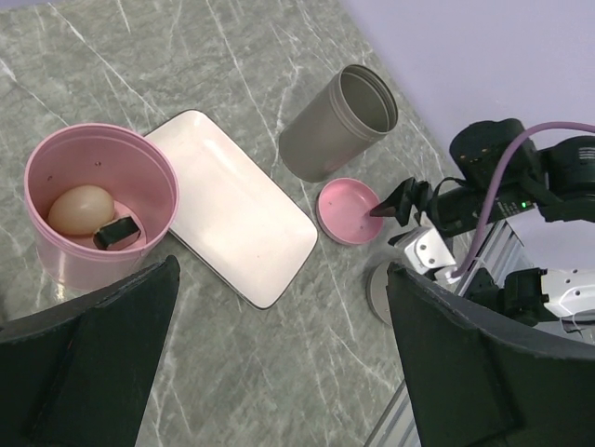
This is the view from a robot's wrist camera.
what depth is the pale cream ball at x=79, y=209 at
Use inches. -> 13.8
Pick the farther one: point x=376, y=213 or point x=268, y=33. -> point x=268, y=33
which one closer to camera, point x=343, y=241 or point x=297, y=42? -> point x=343, y=241
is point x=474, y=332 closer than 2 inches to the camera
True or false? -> false
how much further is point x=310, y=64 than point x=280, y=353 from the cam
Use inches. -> 8.3
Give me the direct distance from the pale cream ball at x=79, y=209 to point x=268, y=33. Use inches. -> 18.4
